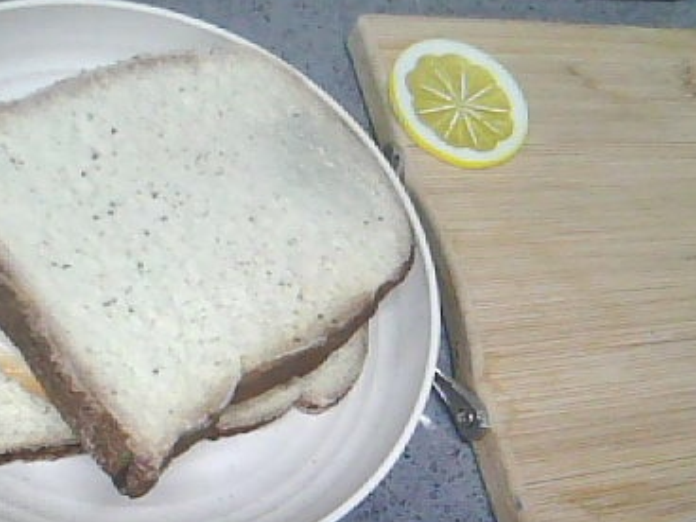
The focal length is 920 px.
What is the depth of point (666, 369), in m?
0.344
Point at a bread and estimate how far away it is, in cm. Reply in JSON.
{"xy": [171, 224], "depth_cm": 25.9}
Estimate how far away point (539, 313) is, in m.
0.335
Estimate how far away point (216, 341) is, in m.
0.247
